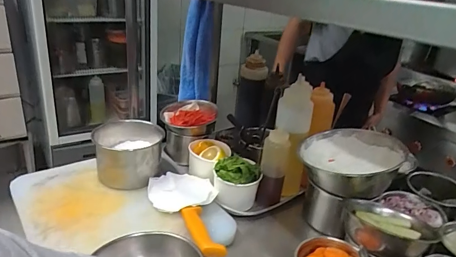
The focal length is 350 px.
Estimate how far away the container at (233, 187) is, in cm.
76.4
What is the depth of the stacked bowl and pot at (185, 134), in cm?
93.3
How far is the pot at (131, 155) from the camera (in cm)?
78.5
